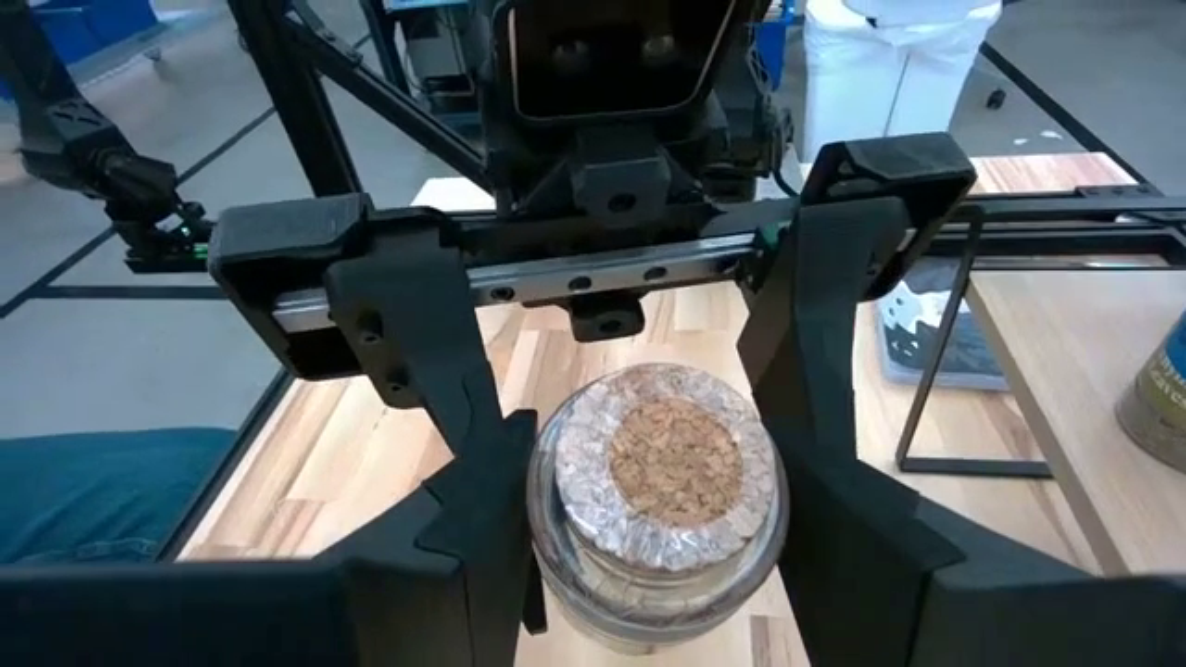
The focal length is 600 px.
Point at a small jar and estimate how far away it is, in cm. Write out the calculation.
Position in the image: (656, 475)
Endpoints: (610, 375), (702, 633)
Size in the image = √((702 - 610)² + (633 - 375)²) = 274 px
Real size ≈ 3.8 cm
Distance = focal length · real size / size in the image = 600 · 3.8 / 274 = 8.3 cm
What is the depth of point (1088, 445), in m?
0.213
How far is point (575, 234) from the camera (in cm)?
15.1
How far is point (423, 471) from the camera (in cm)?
42.0
